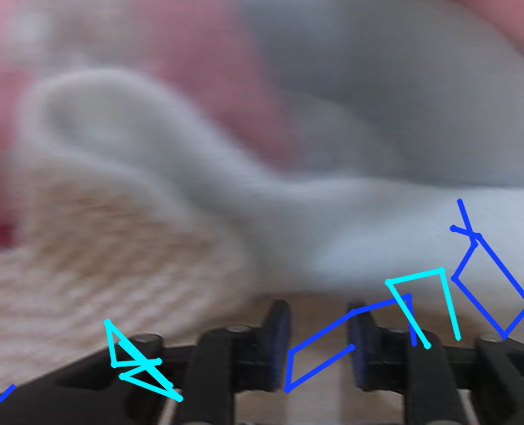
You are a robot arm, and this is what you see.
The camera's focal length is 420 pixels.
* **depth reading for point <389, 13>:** 12.1 cm
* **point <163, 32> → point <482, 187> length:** 12.9 cm
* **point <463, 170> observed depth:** 13.5 cm
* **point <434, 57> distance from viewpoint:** 12.2 cm
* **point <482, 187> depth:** 13.5 cm
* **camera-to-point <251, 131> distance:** 14.8 cm
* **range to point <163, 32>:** 14.7 cm
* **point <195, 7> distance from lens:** 13.9 cm
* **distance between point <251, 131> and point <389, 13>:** 6.2 cm
